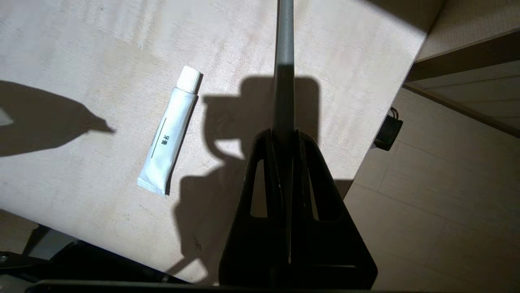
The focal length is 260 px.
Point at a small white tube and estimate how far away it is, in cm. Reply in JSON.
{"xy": [170, 134], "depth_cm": 13.9}
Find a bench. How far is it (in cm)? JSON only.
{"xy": [81, 41], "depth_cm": 14.1}
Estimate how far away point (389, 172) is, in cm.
94.0
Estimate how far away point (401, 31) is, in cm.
15.1
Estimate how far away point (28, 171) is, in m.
0.148
